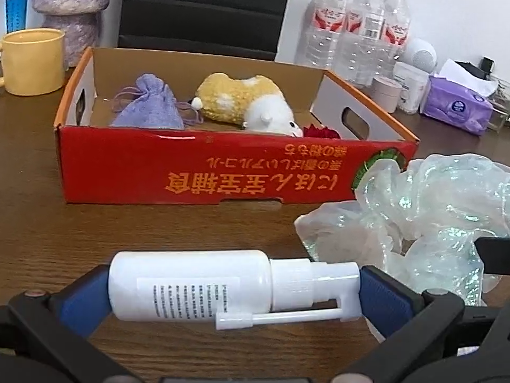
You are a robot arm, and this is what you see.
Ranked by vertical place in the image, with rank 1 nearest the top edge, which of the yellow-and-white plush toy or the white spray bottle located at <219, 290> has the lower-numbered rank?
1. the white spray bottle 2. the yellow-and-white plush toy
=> 2. the yellow-and-white plush toy
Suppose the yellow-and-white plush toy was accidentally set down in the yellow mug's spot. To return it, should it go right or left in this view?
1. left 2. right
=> 2. right
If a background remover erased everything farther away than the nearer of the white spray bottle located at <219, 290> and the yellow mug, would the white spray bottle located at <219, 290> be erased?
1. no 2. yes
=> 1. no
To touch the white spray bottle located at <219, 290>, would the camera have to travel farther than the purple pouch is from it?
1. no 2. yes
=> 1. no
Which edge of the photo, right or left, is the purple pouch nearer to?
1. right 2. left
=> 2. left
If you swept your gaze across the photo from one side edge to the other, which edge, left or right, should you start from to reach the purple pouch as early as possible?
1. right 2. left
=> 2. left
